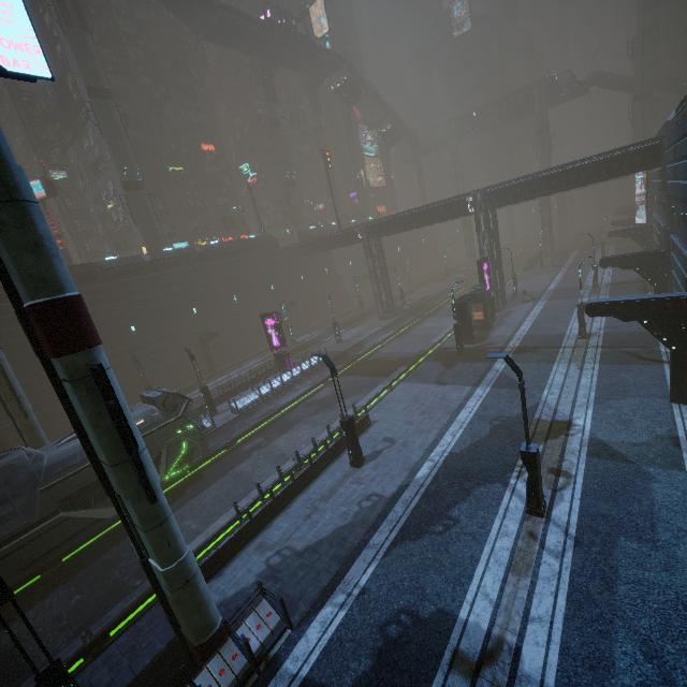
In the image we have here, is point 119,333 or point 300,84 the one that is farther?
point 300,84

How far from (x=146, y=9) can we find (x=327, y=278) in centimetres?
4207

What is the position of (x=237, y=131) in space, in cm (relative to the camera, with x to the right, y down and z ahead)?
(-1869, -3747, 6072)

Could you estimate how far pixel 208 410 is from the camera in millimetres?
26422

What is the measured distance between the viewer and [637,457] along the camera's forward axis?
12.8m

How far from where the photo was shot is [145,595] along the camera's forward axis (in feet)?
41.4

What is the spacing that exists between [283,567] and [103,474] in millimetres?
7023

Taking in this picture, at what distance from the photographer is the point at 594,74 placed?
58500 millimetres

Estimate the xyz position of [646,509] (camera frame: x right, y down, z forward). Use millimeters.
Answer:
(9483, 5186, 10742)

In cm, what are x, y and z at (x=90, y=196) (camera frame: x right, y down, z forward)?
(-3521, -2041, 4784)

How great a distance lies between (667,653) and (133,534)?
1243 cm

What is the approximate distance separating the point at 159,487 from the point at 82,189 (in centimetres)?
5804

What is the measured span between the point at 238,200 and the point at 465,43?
66377 mm

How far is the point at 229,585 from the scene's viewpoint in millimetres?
11680

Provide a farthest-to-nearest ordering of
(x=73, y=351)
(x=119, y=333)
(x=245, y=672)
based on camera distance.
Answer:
(x=119, y=333)
(x=245, y=672)
(x=73, y=351)

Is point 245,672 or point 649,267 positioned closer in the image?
point 245,672

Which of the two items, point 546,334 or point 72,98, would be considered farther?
point 72,98

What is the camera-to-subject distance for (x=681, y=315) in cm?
1397

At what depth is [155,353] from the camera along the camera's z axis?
34938 millimetres

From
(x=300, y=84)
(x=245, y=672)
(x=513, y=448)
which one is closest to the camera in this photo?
(x=245, y=672)

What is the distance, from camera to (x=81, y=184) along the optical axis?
159 feet

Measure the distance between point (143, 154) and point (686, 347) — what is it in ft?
185

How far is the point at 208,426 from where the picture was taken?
24.1m
